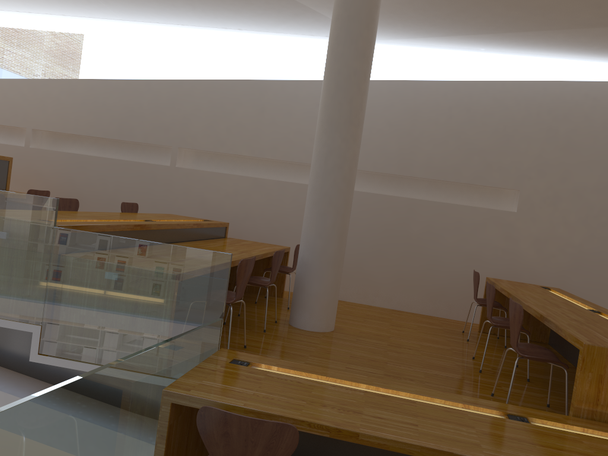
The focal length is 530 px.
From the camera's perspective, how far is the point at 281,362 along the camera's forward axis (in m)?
2.90

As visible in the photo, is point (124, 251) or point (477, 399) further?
point (124, 251)

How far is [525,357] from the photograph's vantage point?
321 cm

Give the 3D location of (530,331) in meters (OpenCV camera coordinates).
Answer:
(2.45, 1.12, 5.70)

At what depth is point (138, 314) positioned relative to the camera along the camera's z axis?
121 inches

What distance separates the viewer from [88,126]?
7190mm

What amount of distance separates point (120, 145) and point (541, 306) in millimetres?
5791

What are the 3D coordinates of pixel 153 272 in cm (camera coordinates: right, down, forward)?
(-88, 26, 306)

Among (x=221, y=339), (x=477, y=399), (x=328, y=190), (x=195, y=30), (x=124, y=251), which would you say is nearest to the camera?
(x=477, y=399)

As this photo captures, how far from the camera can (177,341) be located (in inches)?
98.9

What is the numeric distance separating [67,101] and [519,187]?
6006mm

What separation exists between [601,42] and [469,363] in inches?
144

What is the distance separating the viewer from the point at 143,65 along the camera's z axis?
23.5ft

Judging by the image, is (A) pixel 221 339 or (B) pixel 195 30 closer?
(A) pixel 221 339

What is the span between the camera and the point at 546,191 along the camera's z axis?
6130 mm

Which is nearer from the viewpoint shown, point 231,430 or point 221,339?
point 231,430

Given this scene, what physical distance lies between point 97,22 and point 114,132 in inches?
61.9

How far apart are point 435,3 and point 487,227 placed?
261 cm

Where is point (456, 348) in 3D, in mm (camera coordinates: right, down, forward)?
(1406, 1111, 4843)

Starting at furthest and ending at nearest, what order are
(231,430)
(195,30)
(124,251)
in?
1. (195,30)
2. (124,251)
3. (231,430)

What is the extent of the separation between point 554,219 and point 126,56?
19.4 ft

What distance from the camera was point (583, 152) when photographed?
6048 millimetres

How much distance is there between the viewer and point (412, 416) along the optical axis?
7.79 feet
